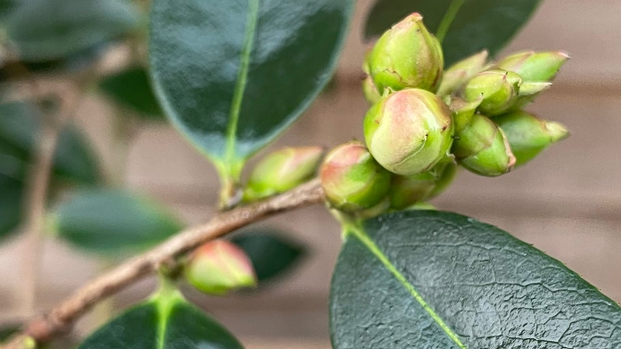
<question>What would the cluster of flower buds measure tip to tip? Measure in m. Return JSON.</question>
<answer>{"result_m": 0.032}</answer>
